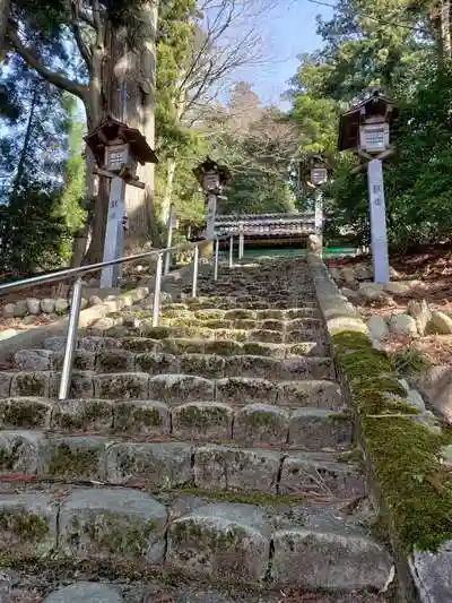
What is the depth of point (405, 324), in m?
3.836
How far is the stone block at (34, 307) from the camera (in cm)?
571.1
